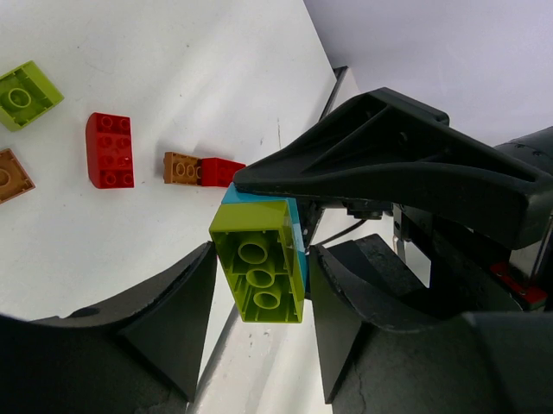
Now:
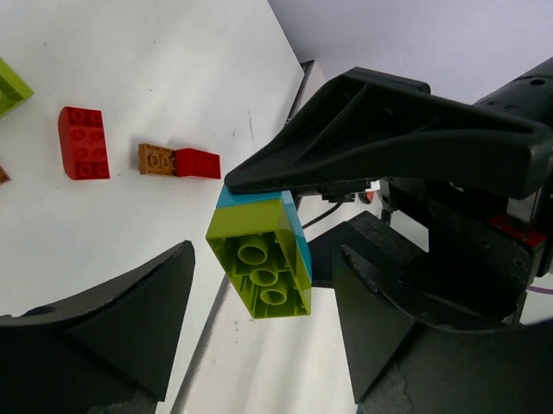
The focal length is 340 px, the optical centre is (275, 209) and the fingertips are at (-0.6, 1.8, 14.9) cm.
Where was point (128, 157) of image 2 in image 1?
[153, 165]
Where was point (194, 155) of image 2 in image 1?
[221, 165]
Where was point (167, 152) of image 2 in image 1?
[193, 160]
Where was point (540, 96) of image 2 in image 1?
out of view
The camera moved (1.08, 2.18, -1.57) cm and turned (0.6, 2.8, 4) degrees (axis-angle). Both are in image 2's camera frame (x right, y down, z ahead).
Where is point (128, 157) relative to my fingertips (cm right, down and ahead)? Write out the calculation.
Same point in image 1: (153, 165)
Lens distortion: small
With the camera's turn undone = (153, 165) rotated by (-0.6, -2.8, -4) degrees = (131, 177)
Disparity in y = 177 - 157 = 20 px
Pixels from centre = 177 - 209 = -32 px
Depth = (focal length * move down - pixels from centre * move ahead) / disparity = (340 * 2.18 - (-32) * (-1.57)) / 20 = (741.2 - 50.24) / 20 = 690.96 / 20 = 34.5 cm
Right of the camera: about -15.1 cm
Down from the camera: about -5.3 cm
Offset = (right, down, depth) - fingertips = (-15.1, -5.3, 34.5) - (-0.6, 1.8, 14.9) = (-14.5, -7.1, 19.6) cm
Between the fingers? no
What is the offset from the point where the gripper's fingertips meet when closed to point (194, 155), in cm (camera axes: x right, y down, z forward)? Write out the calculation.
Same point in image 1: (221, 165)
Lens distortion: small
With the camera's turn undone = (221, 165) rotated by (-0.6, -2.8, -4) degrees = (201, 173)
Disparity in y = 173 - 155 = 18 px
Pixels from centre = 173 - 209 = -36 px
Depth = (focal length * move down - pixels from centre * move ahead) / disparity = (340 * 2.18 - (-36) * (-1.57)) / 18 = (741.2 - 56.52) / 18 = 684.68 / 18 = 38.0 cm
Right of the camera = (x - centre x) * depth / focal length = (194 - 275) * 38.0 / 340 = -9.1 cm
Down from the camera = (y - centre y) * depth / focal length = (155 - 209) * 38.0 / 340 = -6.0 cm
Offset = (right, down, depth) - fingertips = (-9.1, -6.0, 38.0) - (-0.6, 1.8, 14.9) = (-8.5, -7.8, 23.1) cm
Between the fingers? no
